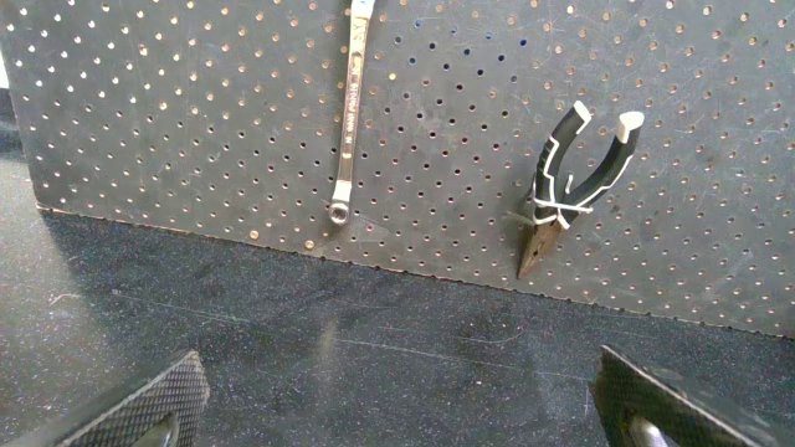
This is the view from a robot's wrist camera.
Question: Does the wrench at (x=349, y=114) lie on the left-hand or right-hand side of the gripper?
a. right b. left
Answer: b

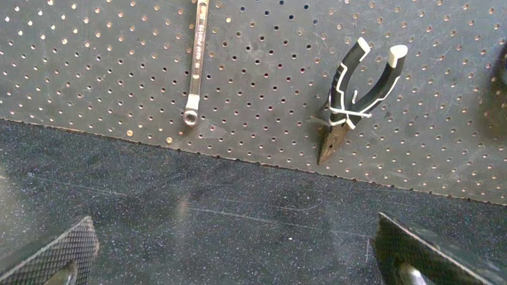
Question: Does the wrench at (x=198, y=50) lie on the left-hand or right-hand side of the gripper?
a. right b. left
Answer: b

